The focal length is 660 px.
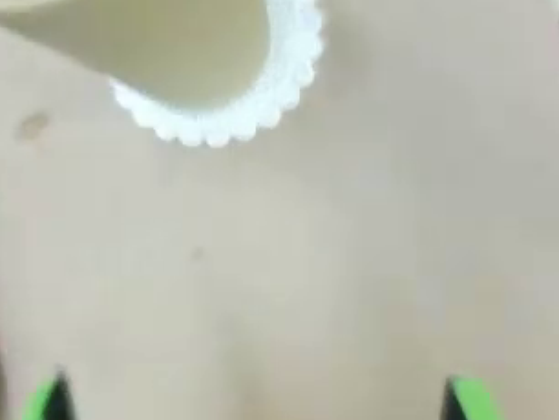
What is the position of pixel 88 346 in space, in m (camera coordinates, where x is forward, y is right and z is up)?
(0.277, -0.083, -0.060)

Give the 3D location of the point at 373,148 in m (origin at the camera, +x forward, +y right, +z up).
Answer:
(0.268, 0.038, 0.025)

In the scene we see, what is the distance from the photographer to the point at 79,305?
0.278 meters

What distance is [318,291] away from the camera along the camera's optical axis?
0.876ft

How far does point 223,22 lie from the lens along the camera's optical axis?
182mm

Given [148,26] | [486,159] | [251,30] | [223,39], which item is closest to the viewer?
[148,26]

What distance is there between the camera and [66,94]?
0.933 ft

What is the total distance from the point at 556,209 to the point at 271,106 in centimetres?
12.6

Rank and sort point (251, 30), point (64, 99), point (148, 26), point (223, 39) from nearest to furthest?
point (148, 26) → point (223, 39) → point (251, 30) → point (64, 99)

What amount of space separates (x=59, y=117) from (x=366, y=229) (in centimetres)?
14.3

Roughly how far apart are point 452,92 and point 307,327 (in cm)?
11.4

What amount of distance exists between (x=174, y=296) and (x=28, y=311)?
0.228ft

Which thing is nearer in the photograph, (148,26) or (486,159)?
(148,26)

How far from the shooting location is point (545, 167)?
25.9 centimetres

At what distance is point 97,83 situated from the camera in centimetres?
28.3

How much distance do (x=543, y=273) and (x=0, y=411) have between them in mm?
248

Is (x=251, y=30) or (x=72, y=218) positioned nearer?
(x=251, y=30)

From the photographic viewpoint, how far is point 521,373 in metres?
0.256

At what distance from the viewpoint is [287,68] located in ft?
0.895

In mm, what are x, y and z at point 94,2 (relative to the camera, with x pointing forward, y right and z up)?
(126, -37, 42)

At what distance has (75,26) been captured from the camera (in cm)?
13.6

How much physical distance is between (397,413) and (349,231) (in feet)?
0.255

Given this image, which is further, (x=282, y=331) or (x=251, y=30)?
(x=282, y=331)
